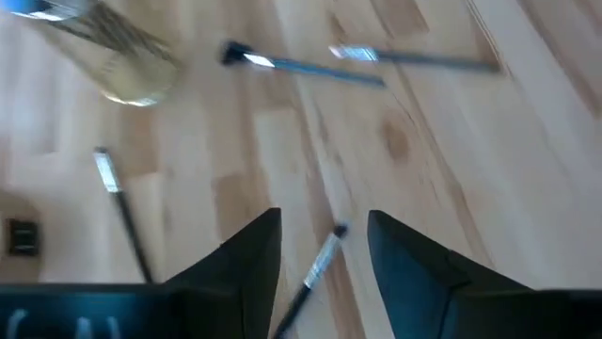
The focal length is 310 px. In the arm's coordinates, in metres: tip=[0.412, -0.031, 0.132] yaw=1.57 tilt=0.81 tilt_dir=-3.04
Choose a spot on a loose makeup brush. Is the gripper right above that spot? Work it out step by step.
Loose makeup brush: at (315, 273)
Where the gripper would land: (336, 273)
Error right in the image ≈ -0.015 m
Error up in the image ≈ -0.001 m
Image right, in the arm's axes = (cos(yaw), sin(yaw)) = (cos(1.57), sin(1.57)) = (0.001, 1.000)
Image up, in the arm's axes = (-sin(yaw), cos(yaw)) = (-1.000, 0.001)
Move = error right × image right + error up × image up = -0.015 × (0.001, 1.000) + (-0.001) × (-1.000, 0.001) = (0.001, -0.015) m
Target = tip + move = (0.412, -0.031) + (0.001, -0.015) = (0.413, -0.046) m
Length of the move = √(0.001² + (-0.015)²) = 0.015 m
Lined up (within 0.02 m)? 0.015 < 0.02, so yes
